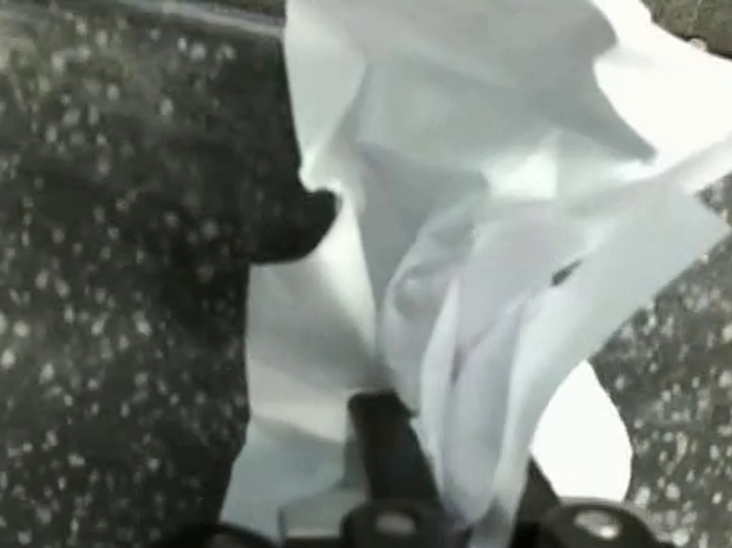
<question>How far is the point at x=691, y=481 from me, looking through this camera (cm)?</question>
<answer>20</answer>
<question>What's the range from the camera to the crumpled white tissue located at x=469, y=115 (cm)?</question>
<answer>16</answer>
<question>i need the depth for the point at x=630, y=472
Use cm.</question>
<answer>20</answer>
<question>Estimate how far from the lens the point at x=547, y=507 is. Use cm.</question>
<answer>14</answer>
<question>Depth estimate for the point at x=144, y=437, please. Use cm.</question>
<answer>19</answer>
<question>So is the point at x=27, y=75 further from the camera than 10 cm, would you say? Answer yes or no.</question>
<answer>yes</answer>
